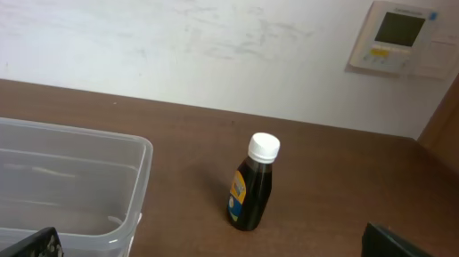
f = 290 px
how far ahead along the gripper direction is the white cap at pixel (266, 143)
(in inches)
About 8in
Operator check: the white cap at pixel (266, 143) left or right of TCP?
Right
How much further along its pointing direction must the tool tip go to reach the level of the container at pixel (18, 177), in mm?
About 179mm
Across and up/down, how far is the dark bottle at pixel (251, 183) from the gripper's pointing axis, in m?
Right: 0.05m and down: 0.10m
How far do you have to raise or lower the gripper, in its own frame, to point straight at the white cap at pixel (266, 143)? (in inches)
Down: 2in
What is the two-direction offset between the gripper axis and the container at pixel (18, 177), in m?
Left: 0.19m and down: 0.09m
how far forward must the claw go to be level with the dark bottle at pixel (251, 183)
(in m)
About 0.19m
